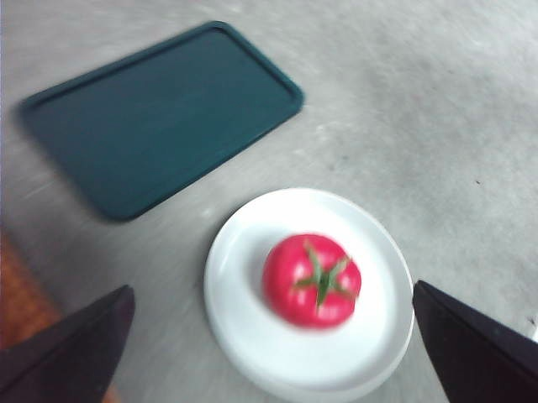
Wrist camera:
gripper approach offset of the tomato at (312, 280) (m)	0.147
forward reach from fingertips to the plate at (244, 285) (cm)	18.1
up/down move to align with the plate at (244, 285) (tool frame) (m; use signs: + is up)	-0.114
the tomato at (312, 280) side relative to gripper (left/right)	right
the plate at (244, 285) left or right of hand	left
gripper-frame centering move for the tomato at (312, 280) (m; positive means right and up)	(0.027, -0.087)
